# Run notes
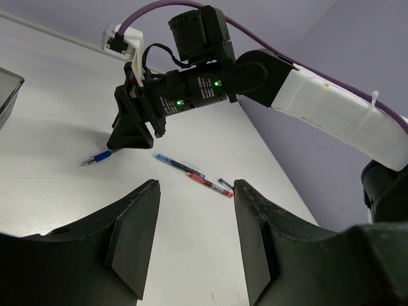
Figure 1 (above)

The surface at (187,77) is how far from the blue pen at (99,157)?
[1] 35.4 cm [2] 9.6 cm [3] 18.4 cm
[3]
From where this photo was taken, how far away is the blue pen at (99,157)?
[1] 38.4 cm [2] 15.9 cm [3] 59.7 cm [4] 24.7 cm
[1]
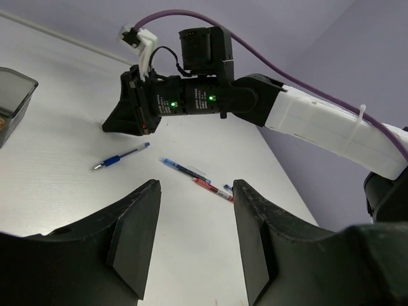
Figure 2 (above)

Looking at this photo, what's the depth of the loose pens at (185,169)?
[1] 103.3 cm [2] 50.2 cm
[2]
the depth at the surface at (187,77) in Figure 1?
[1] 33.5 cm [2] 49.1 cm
[1]
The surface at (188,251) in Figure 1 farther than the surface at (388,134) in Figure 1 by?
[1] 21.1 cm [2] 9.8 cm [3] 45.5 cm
[2]
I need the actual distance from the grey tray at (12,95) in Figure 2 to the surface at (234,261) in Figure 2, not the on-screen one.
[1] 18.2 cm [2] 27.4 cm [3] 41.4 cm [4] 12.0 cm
[3]
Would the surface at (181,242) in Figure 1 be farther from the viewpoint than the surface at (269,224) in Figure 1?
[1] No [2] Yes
[2]
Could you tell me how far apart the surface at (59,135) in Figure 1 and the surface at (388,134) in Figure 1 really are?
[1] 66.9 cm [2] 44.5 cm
[2]
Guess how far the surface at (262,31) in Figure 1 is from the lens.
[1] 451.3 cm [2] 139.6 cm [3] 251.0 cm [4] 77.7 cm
[4]
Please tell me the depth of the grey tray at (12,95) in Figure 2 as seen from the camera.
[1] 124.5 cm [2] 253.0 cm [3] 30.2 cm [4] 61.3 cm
[3]
